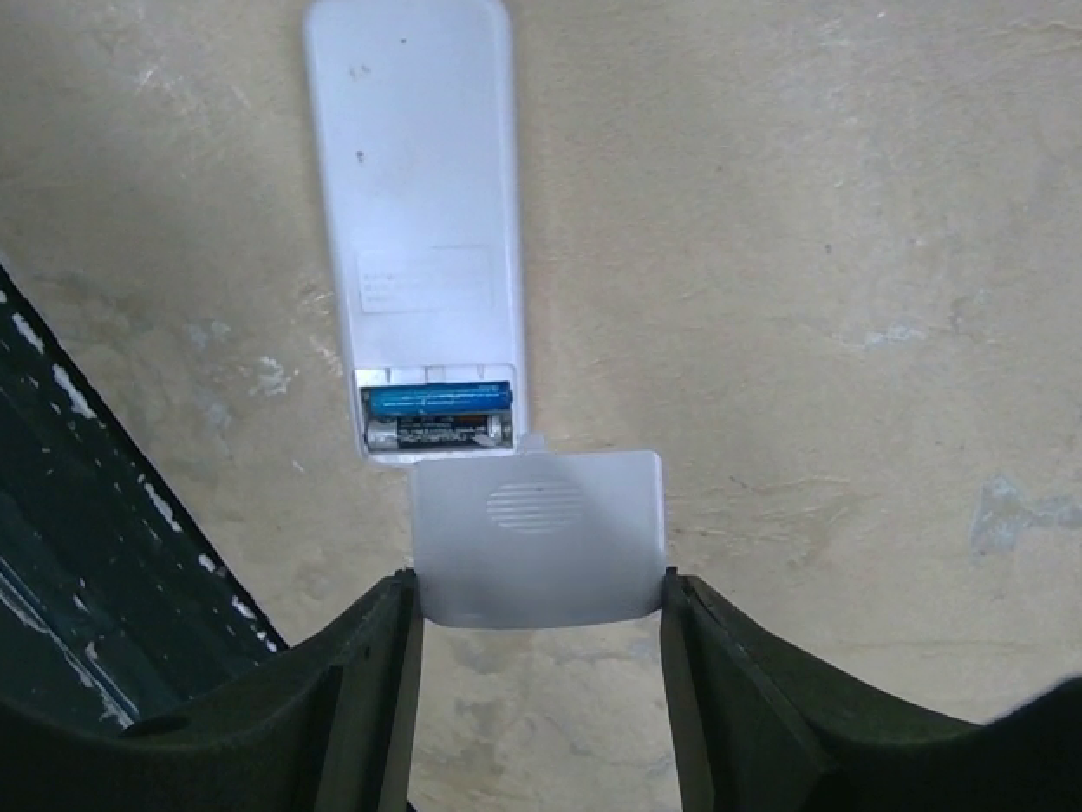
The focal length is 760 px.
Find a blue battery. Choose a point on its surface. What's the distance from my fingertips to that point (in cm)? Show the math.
Where the fingertips would meet: at (545, 561), depth ≈ 14.8 cm
Blue battery: at (477, 398), depth ≈ 22.9 cm
Forward = object depth - fingertip depth = 22.9 - 14.8 = 8.1 cm
Right of the fingertips ≈ -2.2 cm
Down from the fingertips ≈ -3.5 cm
Distance = √(forward² + right² + down²) = √(8.1² + (-2.2)² + (-3.5)²) = 9.1 cm
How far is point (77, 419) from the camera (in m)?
0.240
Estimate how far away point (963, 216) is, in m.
0.229
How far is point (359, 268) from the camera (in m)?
0.213
